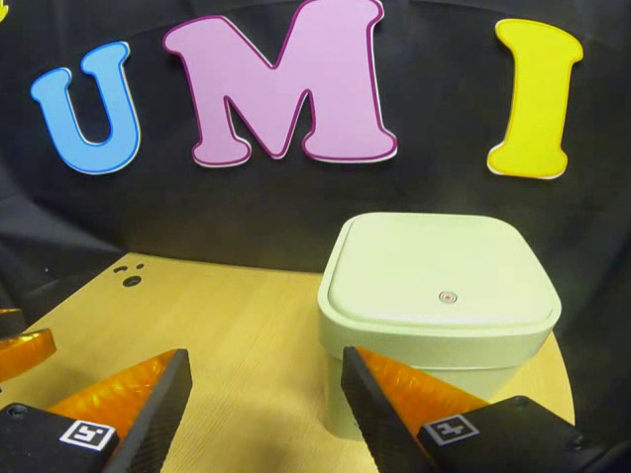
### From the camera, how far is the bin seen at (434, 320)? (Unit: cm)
19.9 cm

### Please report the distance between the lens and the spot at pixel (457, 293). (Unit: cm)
22.3 cm

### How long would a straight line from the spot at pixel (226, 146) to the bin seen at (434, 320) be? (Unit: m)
0.446 m

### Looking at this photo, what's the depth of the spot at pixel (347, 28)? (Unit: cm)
34.6 cm

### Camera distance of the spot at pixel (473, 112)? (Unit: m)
0.394 m

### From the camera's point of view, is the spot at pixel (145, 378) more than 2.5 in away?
yep

